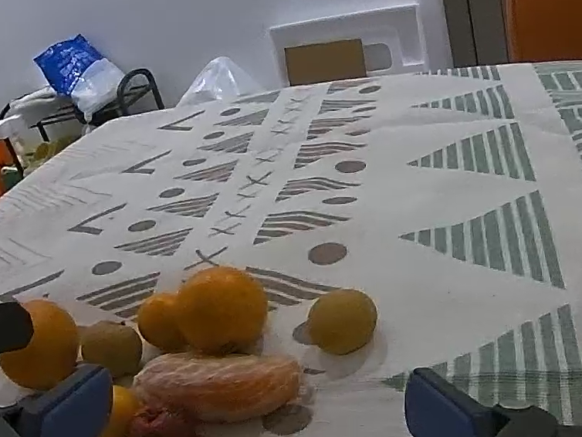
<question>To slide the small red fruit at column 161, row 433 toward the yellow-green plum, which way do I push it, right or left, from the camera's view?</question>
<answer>right</answer>
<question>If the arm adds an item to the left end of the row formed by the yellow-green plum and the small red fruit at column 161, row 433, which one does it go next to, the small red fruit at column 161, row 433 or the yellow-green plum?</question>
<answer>the small red fruit</answer>
